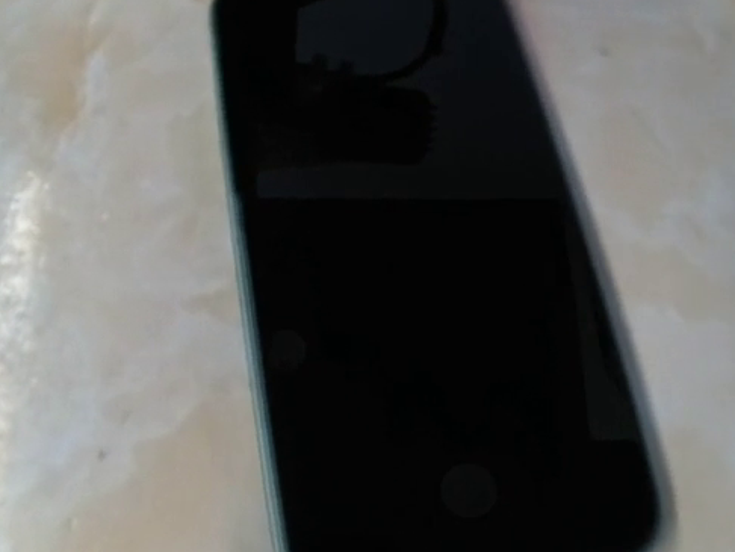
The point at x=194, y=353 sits 154 millimeters from the camera.
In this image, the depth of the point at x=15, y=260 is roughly 161 millimeters.
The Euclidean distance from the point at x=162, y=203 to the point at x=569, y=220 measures 88 millimeters.
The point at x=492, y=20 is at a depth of 178 millimeters.
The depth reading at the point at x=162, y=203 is 166 millimeters.
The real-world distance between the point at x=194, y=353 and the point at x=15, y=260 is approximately 47 millimeters.
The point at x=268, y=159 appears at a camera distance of 165 millimeters.
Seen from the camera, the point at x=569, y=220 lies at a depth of 160 millimeters.
